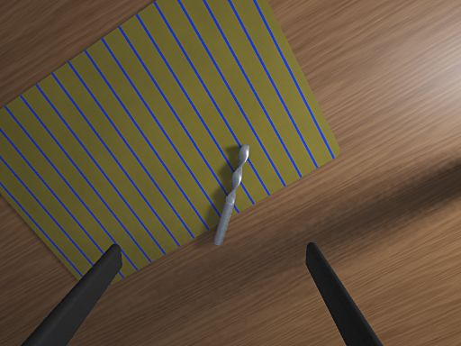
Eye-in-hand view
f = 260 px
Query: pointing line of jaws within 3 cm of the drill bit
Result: yes
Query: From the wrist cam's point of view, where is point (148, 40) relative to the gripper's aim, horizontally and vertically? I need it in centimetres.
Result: left by 6.6 cm and up by 14.3 cm
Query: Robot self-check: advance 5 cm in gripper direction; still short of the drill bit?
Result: yes
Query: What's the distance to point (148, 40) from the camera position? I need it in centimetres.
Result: 23.4 cm
